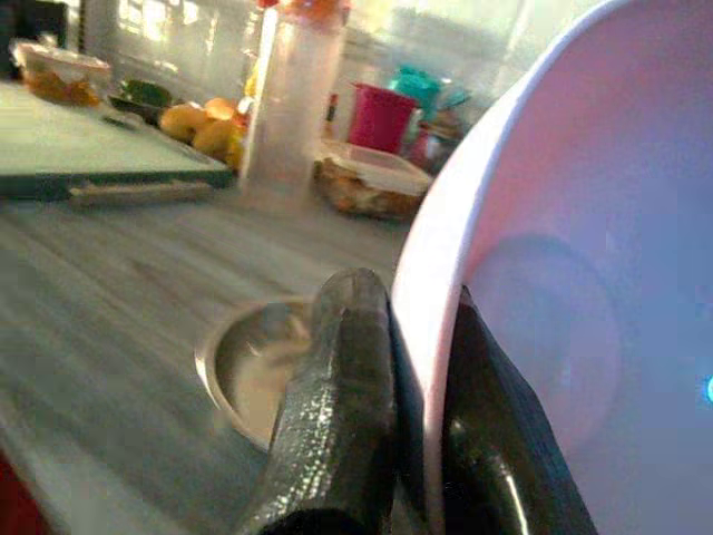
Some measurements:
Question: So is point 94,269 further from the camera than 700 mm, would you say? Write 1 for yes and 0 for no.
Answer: 0

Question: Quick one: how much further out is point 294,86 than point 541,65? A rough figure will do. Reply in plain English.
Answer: Along the depth axis, point 294,86 lies beyond point 541,65 by 414 mm.

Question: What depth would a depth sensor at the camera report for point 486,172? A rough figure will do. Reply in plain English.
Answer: From the look of it, point 486,172 is 61 mm from the camera.

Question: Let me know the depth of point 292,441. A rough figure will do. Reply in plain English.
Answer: In camera coordinates, point 292,441 has a depth of 55 mm.

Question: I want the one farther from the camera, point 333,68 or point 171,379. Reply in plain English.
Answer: Of point 333,68 and point 171,379, the camera is farther from point 333,68.

